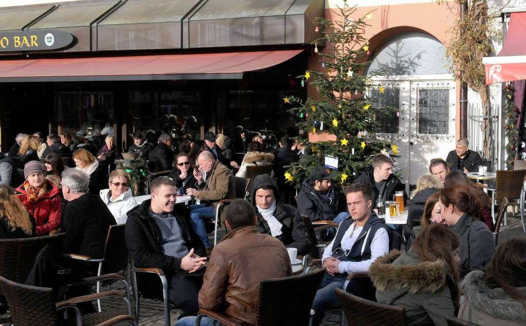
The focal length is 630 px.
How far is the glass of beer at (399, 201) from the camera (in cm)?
684.4
